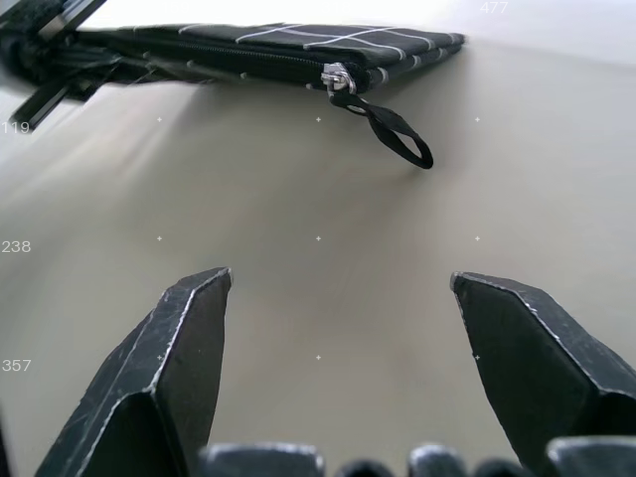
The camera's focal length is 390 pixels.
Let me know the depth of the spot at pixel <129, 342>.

0.064 m

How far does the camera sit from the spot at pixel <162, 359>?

0.060 m

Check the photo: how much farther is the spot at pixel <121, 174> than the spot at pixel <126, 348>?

0.218 m

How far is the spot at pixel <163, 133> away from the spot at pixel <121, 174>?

0.042 m

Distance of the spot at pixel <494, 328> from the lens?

0.081 m

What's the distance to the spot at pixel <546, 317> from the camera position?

0.068 m

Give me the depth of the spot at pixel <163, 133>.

0.289 m

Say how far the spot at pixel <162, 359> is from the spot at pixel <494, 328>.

0.065 m

